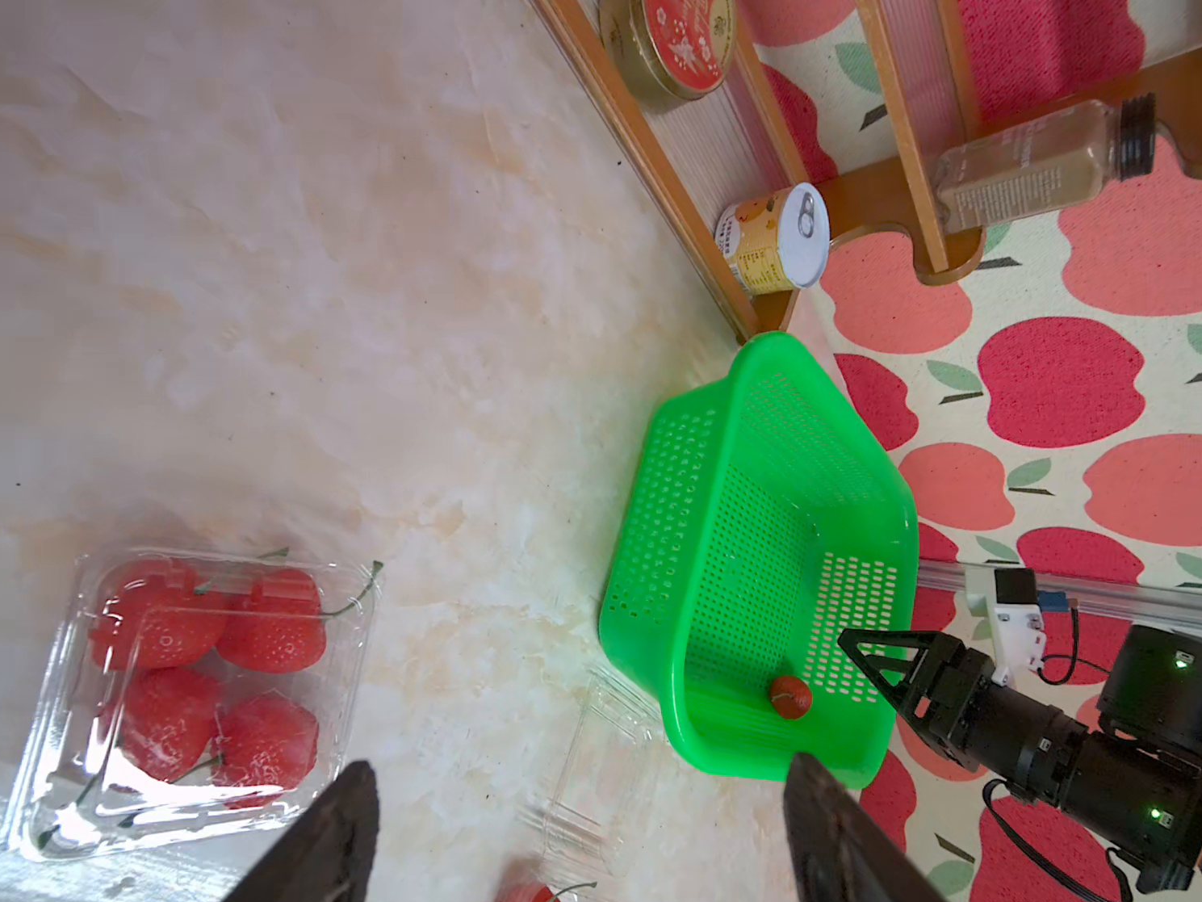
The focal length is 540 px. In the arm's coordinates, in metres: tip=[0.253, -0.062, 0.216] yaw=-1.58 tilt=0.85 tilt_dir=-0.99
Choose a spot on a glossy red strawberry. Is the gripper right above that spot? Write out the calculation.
Glossy red strawberry: at (269, 732)
Going straight down, the gripper lands at: (288, 599)
Gap right in the image ≈ -0.009 m
Gap up in the image ≈ -0.046 m
Image right, in the arm's axes = (cos(yaw), sin(yaw)) = (cos(-1.58), sin(-1.58)) = (-0.009, -1.000)
Image up, in the arm's axes = (-sin(yaw), cos(yaw)) = (1.000, -0.009)
Move = gap right × image right + gap up × image up = -0.009 × (-0.009, -1.000) + (-0.046) × (1.000, -0.009) = (-0.046, 0.009) m
Target = tip + move = (0.253, -0.062) + (-0.046, 0.009) = (0.207, -0.053) m
Length of the move = √((-0.046)² + 0.009²) = 0.047 m
Lined up (within 0.02 m)? 0.047 ≥ 0.02, so no
